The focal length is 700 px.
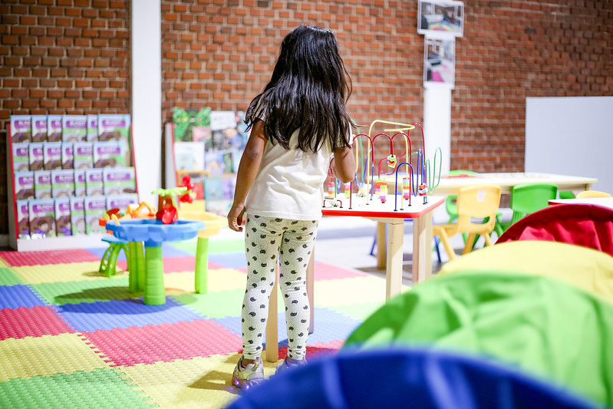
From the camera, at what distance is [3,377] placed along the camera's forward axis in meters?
2.86

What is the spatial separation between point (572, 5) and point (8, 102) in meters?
6.66

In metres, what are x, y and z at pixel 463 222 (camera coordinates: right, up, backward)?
(1.12, -0.13, -5.01)

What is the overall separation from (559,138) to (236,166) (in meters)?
3.30

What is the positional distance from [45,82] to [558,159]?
505 cm

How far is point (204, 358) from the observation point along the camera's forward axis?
10.3ft

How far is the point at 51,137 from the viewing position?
6.13m

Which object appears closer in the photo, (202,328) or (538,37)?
(202,328)

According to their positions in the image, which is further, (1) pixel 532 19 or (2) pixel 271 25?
(1) pixel 532 19

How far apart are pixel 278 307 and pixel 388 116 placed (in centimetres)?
408

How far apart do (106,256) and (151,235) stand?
133 centimetres

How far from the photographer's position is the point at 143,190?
21.6 feet

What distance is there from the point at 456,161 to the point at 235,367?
5959 millimetres

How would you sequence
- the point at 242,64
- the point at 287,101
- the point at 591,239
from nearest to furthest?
1. the point at 591,239
2. the point at 287,101
3. the point at 242,64

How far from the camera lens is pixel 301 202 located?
2564 millimetres

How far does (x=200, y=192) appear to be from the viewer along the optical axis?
6594 millimetres

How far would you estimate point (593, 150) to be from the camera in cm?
691

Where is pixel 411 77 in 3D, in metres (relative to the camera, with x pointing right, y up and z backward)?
(1.17, 1.42, -7.83)

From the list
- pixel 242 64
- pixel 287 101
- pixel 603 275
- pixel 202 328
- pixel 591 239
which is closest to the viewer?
pixel 603 275

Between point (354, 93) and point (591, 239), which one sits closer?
point (591, 239)

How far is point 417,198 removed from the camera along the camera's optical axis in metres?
3.72

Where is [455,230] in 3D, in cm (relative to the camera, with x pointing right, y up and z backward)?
(106, -19, -502)

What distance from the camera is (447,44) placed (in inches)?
313
